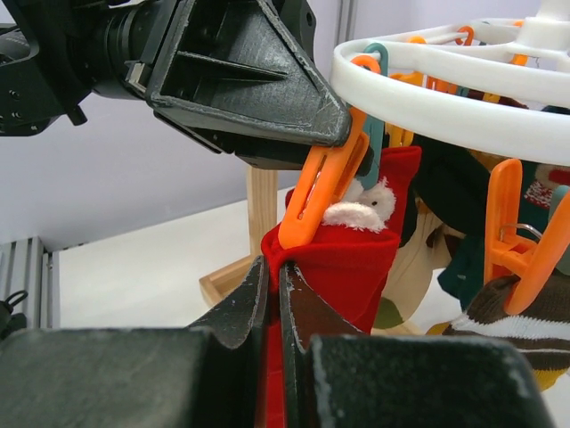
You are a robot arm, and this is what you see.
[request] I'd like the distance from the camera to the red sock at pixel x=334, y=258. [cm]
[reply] The camera is 13.4 centimeters from the red sock at pixel x=334, y=258.
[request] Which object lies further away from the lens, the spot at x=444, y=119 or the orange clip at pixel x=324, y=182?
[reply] The orange clip at pixel x=324, y=182 is farther.
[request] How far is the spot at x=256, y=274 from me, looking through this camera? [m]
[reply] About 0.117 meters.
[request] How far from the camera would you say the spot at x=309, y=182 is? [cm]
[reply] It's about 13.1 centimeters away.
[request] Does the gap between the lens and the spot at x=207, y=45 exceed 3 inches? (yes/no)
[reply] yes
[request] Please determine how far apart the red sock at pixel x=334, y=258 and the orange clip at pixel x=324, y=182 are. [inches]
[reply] They're about 1.1 inches apart.
